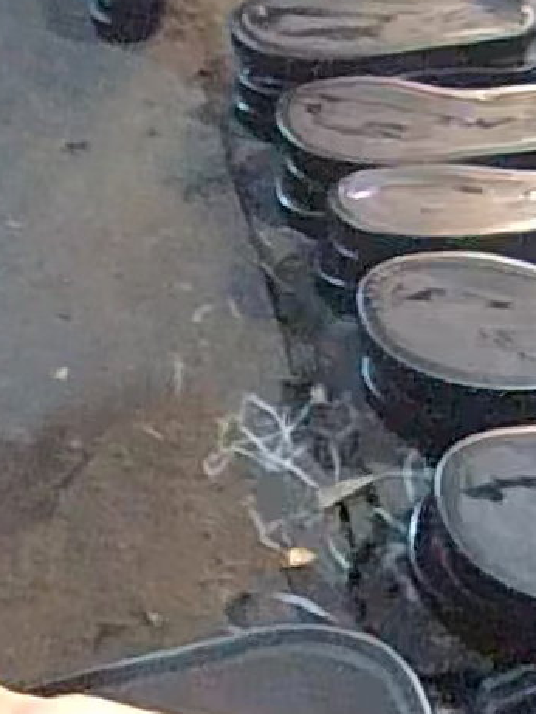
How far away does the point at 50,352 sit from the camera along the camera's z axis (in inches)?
26.24

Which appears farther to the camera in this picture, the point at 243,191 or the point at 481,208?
the point at 243,191

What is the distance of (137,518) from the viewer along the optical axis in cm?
59.3

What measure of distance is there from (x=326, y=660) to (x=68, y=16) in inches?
24.17

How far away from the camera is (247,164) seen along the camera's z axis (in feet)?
2.488

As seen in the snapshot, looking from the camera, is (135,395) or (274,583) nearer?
(274,583)

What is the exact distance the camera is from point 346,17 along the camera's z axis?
748mm

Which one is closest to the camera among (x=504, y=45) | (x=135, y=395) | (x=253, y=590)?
(x=253, y=590)

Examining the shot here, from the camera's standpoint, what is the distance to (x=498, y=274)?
1.868 feet

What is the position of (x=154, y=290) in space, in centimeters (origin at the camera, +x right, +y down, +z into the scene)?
(-7.9, -4.8, 68.4)

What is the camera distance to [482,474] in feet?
1.638

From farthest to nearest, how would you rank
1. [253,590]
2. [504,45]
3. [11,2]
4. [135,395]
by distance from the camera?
1. [11,2]
2. [504,45]
3. [135,395]
4. [253,590]

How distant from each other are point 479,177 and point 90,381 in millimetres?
293

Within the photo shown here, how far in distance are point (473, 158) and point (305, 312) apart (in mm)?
159

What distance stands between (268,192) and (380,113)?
0.350 feet

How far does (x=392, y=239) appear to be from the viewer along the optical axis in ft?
1.973

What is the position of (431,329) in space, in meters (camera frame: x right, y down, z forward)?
(0.093, -0.017, 0.547)

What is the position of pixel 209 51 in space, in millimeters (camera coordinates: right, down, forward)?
(-51, -271, 835)

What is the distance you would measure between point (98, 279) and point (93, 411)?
107 mm

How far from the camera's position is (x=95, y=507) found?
59.9cm

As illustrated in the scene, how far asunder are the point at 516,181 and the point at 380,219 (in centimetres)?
9.8

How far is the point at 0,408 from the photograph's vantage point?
0.640 meters

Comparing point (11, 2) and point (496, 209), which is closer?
point (496, 209)
